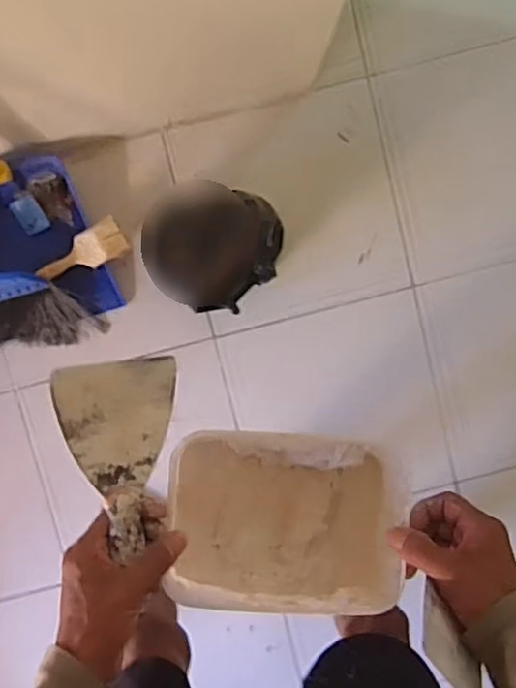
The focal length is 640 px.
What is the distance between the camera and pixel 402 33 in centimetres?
123.5

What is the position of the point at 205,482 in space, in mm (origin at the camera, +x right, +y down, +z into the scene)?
(-45, 119, 540)

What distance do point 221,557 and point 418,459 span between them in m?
0.831

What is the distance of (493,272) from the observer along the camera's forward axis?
4.242ft

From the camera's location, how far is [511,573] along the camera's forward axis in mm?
456

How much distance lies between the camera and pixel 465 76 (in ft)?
4.155

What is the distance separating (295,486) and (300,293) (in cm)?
75.1

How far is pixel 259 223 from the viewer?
1.106 metres

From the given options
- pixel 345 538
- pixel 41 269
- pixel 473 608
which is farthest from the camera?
pixel 41 269

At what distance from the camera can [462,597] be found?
0.451m

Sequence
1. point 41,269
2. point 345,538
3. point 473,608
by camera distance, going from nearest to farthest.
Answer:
point 473,608 → point 345,538 → point 41,269

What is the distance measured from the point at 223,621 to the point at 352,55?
110.2 cm

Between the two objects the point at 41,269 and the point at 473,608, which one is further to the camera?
the point at 41,269

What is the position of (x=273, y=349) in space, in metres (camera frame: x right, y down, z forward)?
(0.030, 0.014, 1.273)

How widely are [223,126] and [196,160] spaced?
0.254ft

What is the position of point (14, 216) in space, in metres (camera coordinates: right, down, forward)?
(-0.453, -0.232, 1.215)

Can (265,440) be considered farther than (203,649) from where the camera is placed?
No

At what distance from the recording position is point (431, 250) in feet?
4.211

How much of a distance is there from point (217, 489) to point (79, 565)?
0.144m

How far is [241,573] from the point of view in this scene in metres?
0.526

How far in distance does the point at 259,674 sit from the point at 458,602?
36.32 inches

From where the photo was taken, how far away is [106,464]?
17.62 inches

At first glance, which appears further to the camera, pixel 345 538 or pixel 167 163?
pixel 167 163
